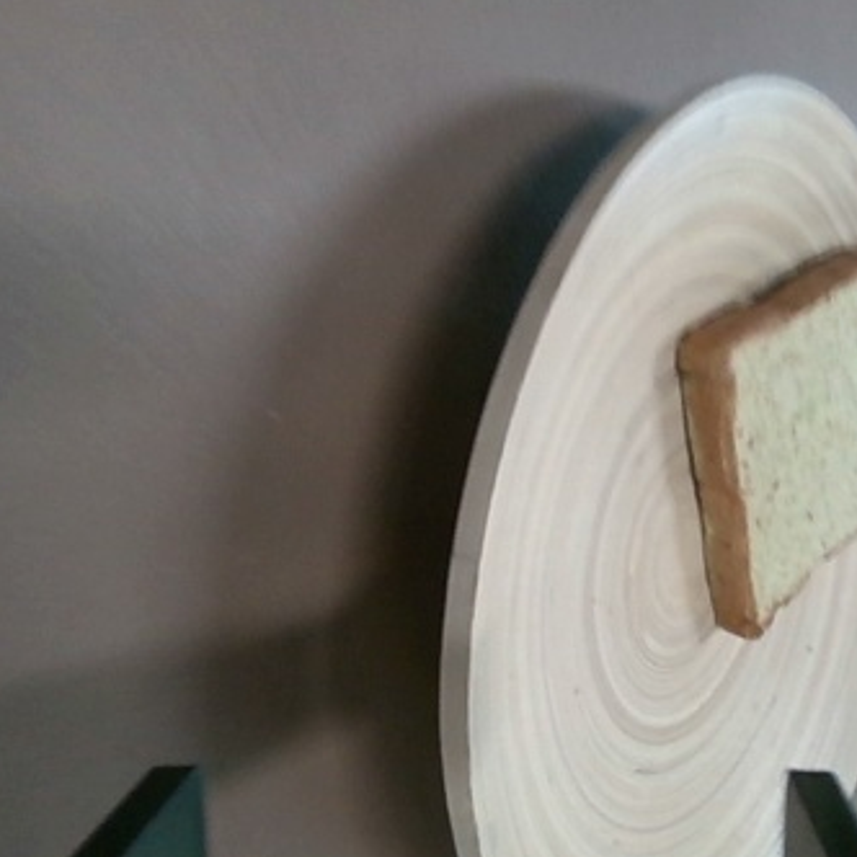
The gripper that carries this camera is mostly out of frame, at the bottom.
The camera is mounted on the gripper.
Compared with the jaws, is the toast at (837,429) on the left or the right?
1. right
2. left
1

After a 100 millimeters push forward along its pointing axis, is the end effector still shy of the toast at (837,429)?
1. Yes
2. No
1

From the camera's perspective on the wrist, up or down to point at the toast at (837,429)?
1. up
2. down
1

